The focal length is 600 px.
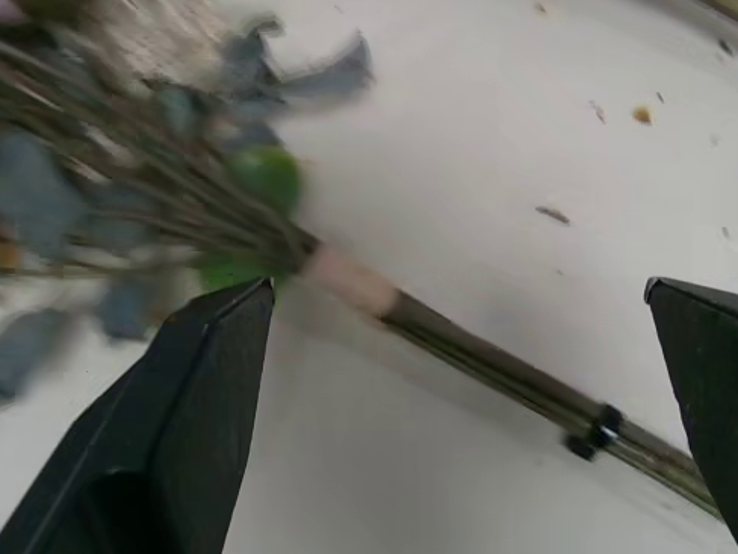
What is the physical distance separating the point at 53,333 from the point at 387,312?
0.309ft

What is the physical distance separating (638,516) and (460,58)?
0.154 m

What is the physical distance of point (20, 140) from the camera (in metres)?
0.154

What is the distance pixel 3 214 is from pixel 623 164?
0.601ft

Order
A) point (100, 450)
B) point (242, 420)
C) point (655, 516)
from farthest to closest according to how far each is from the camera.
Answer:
point (655, 516) → point (242, 420) → point (100, 450)

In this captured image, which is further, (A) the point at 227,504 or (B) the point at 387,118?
(B) the point at 387,118

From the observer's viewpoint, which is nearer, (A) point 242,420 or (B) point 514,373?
(A) point 242,420

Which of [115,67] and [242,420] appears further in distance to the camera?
[115,67]

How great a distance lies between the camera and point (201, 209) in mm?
161

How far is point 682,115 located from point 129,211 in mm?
180

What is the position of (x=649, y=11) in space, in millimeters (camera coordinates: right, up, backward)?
(106, 100, -215)

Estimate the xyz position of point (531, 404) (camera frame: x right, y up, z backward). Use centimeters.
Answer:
(4.4, -3.4, -15.9)

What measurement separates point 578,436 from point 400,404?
47 mm

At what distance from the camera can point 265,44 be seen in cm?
19.1

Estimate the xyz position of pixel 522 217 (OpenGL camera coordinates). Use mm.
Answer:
(48, 19, -183)

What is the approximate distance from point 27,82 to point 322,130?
0.082 meters

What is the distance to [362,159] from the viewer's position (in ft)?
0.624

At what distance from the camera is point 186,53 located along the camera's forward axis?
0.610 feet

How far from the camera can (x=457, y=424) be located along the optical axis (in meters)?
0.160

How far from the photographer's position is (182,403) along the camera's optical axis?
0.068 meters

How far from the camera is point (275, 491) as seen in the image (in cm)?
15.6

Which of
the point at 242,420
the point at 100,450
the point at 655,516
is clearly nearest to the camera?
the point at 100,450

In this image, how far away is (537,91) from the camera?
20.1 cm
